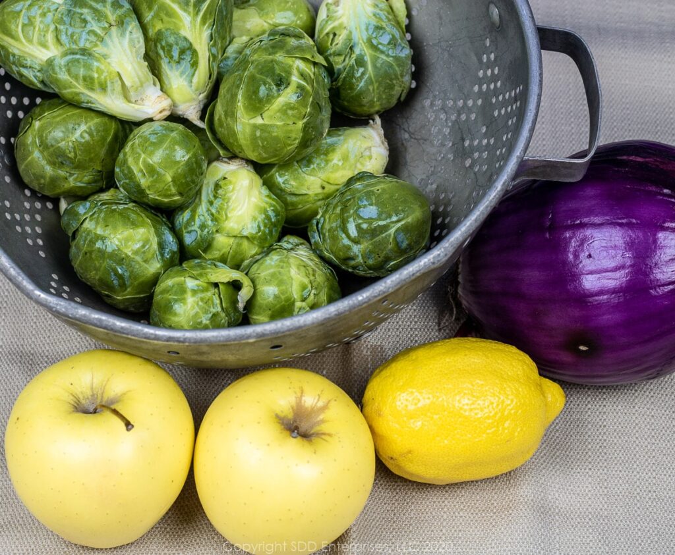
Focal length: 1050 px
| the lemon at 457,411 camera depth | 41.4 cm |
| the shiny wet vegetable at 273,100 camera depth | 41.5 cm |
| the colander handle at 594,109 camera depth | 41.7 cm |
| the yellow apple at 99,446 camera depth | 39.4 cm |
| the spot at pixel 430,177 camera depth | 48.0 cm |
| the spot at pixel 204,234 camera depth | 43.6 cm |
